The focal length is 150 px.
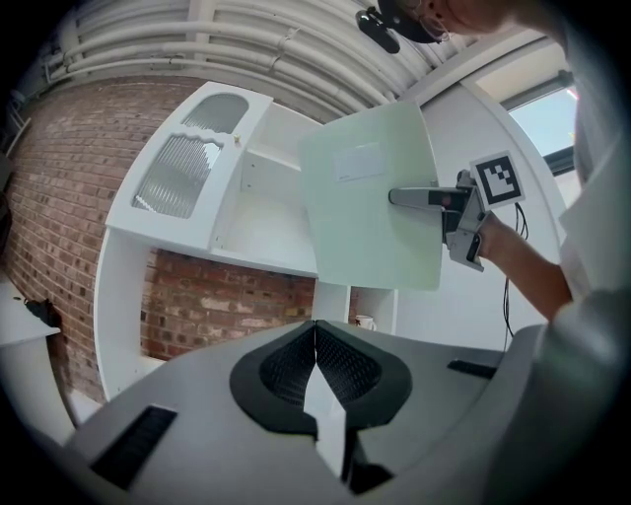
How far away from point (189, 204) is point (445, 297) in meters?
1.103

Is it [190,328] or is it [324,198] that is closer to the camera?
[324,198]

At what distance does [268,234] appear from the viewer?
0.624m

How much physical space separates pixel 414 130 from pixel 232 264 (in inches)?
27.68

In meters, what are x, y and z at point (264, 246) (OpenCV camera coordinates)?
(-0.211, -0.020, 0.608)

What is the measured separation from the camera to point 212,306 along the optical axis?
52.4 centimetres

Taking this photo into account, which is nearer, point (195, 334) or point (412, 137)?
point (412, 137)

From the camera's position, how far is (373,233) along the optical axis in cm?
25.1

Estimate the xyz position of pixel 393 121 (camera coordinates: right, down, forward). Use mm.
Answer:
(126, -207, 177)

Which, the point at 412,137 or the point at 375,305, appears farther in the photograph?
the point at 375,305

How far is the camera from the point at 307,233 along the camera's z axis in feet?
2.340

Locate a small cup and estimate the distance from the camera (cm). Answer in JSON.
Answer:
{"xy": [365, 322], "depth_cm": 58.0}

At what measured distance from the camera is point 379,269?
0.259 m

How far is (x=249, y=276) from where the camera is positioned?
2.024 feet

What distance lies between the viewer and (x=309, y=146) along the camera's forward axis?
0.903 ft

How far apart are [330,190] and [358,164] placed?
0.237 ft

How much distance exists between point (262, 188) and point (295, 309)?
0.567 meters

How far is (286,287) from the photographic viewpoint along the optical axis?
0.689m

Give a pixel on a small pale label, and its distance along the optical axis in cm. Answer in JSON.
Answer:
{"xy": [354, 163], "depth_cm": 23.5}
